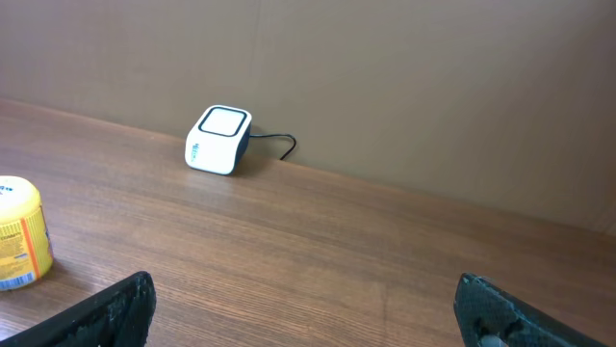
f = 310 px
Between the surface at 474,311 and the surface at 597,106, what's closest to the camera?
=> the surface at 474,311
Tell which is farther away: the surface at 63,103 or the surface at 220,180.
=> the surface at 63,103
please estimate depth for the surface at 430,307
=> 353 millimetres
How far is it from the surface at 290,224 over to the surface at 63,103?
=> 626 millimetres
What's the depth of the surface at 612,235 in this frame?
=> 611 millimetres
